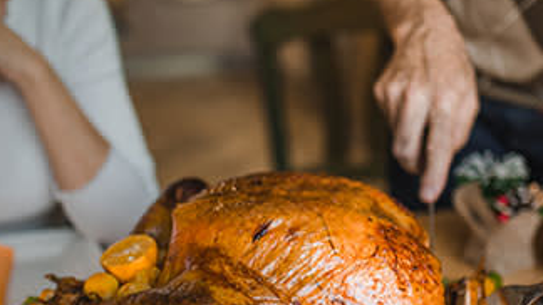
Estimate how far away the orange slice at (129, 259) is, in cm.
101.8
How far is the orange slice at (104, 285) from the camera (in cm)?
96.3
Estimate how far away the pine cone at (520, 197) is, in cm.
136.9
